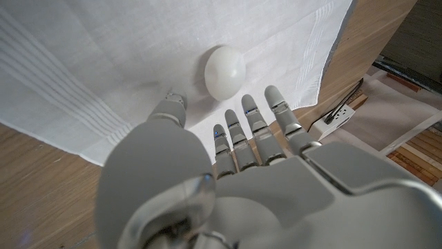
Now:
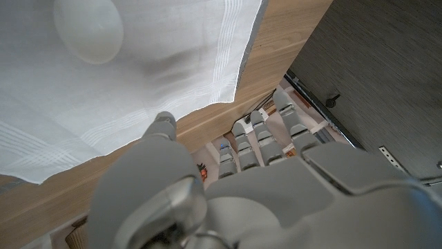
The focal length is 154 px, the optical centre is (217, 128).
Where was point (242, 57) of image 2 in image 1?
[327, 57]
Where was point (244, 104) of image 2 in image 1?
[324, 104]
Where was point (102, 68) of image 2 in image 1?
[218, 100]
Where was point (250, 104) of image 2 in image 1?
[330, 102]
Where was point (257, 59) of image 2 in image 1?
[343, 54]
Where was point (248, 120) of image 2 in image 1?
[329, 120]
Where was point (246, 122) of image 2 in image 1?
[327, 122]
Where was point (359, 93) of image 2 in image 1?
out of view
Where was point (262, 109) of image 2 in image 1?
[345, 105]
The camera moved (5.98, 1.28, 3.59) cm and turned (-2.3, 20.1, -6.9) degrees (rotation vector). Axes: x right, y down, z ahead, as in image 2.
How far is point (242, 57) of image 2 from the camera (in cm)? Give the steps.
Same point in image 1: (327, 57)
Lens distortion: small, but non-square pixels can throw off triangulation
Depth: about 30.5 cm
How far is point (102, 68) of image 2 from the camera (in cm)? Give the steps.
Same point in image 1: (218, 100)
Lens distortion: small, but non-square pixels can throw off triangulation
Depth: about 17.5 cm
